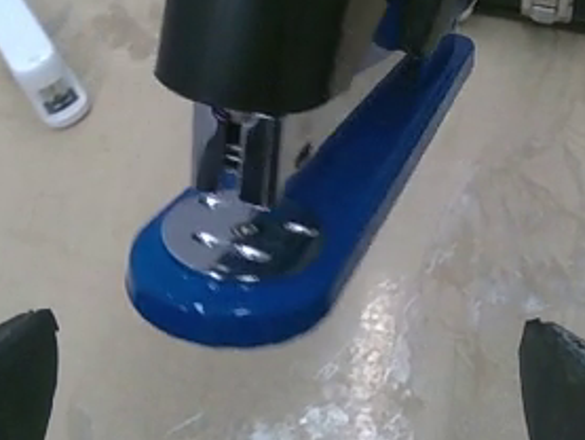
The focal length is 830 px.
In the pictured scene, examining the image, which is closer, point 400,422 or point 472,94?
point 400,422

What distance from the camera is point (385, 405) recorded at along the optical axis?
379mm

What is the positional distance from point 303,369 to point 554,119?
19.2cm

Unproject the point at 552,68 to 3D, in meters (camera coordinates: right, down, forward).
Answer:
(0.147, -0.086, 0.459)

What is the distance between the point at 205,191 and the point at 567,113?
1.140ft

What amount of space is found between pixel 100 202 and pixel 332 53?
0.36 metres

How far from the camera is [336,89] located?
128 mm

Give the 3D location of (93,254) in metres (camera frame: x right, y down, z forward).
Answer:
(-0.106, 0.019, 0.448)

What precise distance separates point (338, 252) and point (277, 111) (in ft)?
0.11

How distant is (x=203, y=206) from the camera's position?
14.2cm

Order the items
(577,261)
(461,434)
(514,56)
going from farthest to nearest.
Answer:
(514,56) → (577,261) → (461,434)

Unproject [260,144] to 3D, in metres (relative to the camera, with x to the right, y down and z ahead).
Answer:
(-0.005, -0.012, 0.129)

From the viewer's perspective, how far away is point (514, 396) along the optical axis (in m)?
0.37

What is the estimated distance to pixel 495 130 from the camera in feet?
1.46

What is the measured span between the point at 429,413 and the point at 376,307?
0.06 metres

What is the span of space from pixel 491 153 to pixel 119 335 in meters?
0.22

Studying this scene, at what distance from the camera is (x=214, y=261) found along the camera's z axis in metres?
0.14

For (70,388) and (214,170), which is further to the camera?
(70,388)

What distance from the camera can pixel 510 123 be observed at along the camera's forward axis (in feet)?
1.46

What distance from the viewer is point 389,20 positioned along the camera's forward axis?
160 millimetres

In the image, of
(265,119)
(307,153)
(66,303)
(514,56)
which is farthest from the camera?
(514,56)

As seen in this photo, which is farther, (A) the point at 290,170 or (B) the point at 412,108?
(B) the point at 412,108

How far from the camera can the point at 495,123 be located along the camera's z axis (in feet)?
1.47
